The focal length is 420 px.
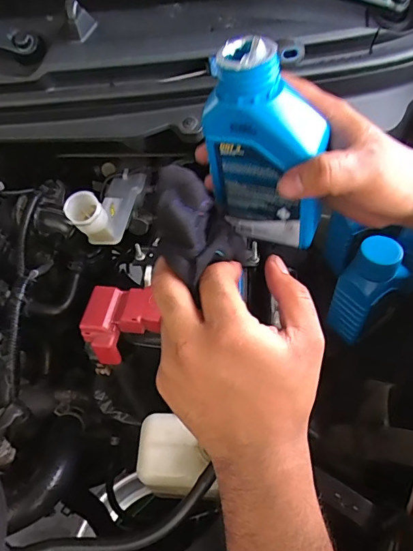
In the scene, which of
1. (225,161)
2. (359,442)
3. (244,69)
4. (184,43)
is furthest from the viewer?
(184,43)

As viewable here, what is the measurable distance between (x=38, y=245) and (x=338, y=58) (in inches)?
18.19

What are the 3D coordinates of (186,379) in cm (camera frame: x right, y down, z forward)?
(-1.1, 5.9, 23.4)

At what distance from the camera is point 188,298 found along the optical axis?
0.802 ft

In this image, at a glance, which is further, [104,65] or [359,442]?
[104,65]

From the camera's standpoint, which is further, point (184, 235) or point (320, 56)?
point (320, 56)

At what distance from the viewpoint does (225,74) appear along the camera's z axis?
23.4 cm

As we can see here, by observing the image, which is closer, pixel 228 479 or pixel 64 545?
pixel 228 479

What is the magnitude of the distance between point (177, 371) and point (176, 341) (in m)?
0.018

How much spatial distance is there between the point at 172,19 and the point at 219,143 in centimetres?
26.1

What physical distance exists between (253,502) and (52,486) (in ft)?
0.988

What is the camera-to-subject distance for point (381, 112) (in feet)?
1.851

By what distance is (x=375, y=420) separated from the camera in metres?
0.331

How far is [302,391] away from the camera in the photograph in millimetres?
237

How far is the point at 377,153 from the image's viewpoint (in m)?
0.249

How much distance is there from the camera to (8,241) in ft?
1.911

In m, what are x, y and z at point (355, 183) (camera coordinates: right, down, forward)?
(0.086, -0.053, 0.239)

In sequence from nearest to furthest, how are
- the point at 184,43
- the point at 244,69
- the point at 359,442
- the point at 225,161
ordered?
the point at 244,69 < the point at 225,161 < the point at 359,442 < the point at 184,43

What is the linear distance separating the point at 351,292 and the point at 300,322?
19.5 centimetres

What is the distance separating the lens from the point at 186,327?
0.756 feet

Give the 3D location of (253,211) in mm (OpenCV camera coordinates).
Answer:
(35, -47, 303)

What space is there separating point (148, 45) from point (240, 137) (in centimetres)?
24.5

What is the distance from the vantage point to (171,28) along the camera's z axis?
436 millimetres
